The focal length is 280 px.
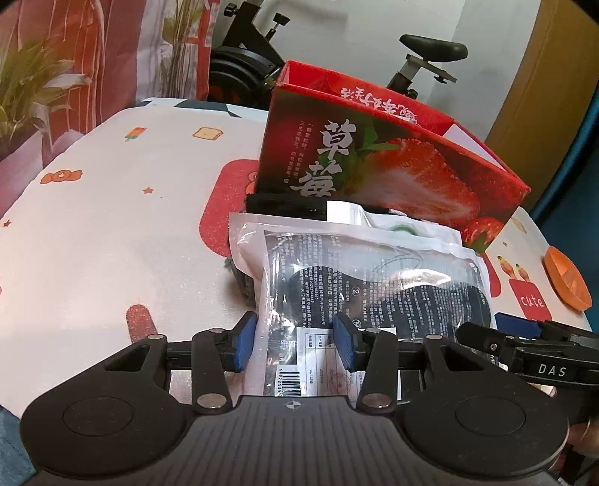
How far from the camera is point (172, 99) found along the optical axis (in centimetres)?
48.4

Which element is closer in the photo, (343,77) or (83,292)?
(83,292)

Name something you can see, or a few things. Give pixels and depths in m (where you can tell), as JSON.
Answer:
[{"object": "orange dish", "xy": [566, 280]}, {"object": "top packet", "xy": [359, 295], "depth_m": 0.167}, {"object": "table", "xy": [112, 239], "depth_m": 0.208}]

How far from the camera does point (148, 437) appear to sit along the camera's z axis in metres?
0.042

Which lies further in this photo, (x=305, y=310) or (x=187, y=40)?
(x=187, y=40)

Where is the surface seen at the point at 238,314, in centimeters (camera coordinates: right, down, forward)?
(-4.0, 4.6, 19.5)

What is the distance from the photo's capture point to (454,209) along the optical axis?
0.857ft

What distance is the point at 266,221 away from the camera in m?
0.172

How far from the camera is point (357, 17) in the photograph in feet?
2.701

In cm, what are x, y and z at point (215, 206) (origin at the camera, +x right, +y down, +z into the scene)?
(-7.8, -4.4, 26.8)

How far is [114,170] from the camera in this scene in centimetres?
27.3

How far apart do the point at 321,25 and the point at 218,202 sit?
1071 millimetres

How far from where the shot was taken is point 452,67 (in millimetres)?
842

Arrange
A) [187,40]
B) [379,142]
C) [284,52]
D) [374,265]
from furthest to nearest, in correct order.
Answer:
[284,52]
[187,40]
[379,142]
[374,265]

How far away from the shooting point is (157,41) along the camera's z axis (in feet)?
1.295

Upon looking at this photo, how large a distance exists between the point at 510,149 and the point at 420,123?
475 millimetres

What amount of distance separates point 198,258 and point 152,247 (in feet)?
0.139

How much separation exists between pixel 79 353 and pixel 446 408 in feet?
0.665
